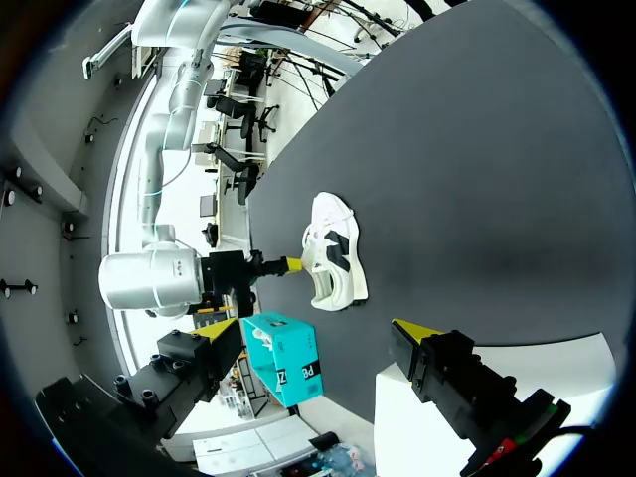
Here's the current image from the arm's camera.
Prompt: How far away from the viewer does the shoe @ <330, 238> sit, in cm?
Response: That's 45.9 centimeters.

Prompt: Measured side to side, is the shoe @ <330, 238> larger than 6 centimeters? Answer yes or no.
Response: Yes.

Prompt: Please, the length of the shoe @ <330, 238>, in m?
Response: Roughly 0.280 meters.

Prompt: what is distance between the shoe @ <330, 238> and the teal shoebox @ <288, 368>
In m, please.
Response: They're about 0.446 meters apart.

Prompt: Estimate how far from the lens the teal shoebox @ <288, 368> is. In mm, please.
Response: Around 587 millimeters.

